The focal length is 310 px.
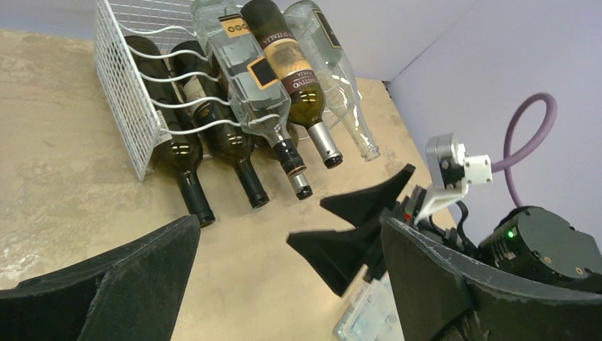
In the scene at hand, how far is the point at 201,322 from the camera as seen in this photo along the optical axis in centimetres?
39.3

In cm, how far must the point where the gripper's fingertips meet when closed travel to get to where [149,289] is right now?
6.7

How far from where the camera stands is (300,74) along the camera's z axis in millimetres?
454

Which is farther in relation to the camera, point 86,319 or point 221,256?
point 221,256

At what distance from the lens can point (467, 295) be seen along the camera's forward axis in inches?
2.88

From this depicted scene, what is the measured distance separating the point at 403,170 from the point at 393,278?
0.220m

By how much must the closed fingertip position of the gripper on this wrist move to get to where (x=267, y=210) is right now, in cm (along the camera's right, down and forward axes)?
(-5.6, 4.2, 37.3)

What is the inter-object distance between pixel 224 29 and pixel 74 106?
0.239 metres

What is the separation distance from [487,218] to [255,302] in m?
0.663

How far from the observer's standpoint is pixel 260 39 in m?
0.468

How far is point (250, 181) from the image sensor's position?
46.5 centimetres

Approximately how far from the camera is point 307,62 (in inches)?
18.73

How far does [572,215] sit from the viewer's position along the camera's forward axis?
66.6 centimetres

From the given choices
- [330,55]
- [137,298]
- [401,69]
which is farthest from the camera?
[401,69]

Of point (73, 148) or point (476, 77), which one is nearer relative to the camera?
point (73, 148)

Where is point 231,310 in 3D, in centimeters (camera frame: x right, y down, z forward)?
(-10.1, 19.1, 41.8)

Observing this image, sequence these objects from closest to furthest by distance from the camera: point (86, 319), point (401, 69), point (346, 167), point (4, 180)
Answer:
point (86, 319) < point (4, 180) < point (346, 167) < point (401, 69)

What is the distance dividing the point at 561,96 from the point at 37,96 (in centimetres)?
95.9

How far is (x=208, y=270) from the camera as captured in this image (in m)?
0.426

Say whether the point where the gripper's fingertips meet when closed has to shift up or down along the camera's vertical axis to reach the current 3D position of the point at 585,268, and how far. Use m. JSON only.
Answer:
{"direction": "down", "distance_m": 0.042}

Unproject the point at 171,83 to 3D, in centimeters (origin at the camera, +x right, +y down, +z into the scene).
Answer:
(-19.0, -12.6, 43.4)

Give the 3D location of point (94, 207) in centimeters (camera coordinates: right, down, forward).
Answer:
(-26.8, 4.5, 38.5)

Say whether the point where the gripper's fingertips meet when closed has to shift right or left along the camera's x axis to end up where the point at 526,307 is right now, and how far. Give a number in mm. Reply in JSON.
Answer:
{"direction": "right", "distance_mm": 47}

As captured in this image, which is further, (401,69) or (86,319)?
(401,69)

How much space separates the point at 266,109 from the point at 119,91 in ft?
0.629

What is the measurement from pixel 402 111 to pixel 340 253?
2.606 feet

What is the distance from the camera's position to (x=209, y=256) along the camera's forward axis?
17.19 inches
